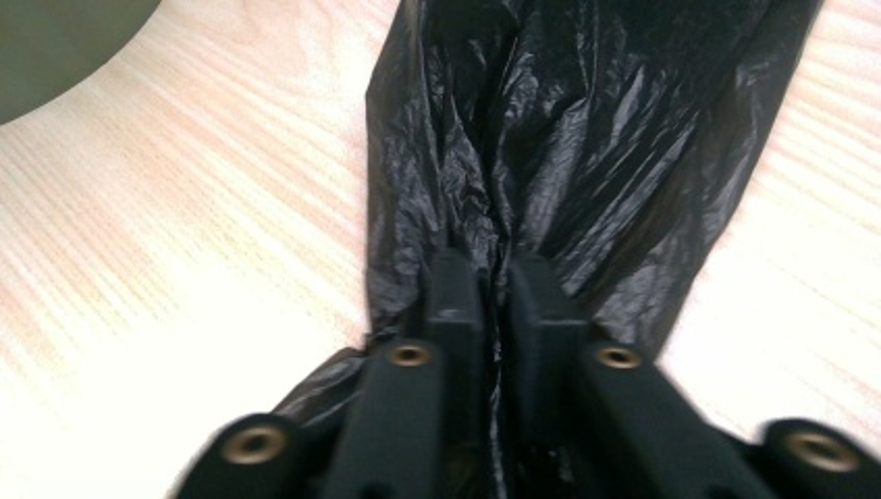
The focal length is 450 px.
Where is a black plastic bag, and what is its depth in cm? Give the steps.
Location: (570, 115)
Opposite edges: (368, 176), (749, 176)
Apparent size = 749 - 368 = 381 px
Actual size ≈ 9.3 cm
Distance from the camera = focal length * actual size / apparent size = 450 * 9.3 / 381 = 11.0 cm
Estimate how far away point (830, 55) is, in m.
0.144
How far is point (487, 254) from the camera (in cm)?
9.7
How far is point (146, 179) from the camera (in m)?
0.130
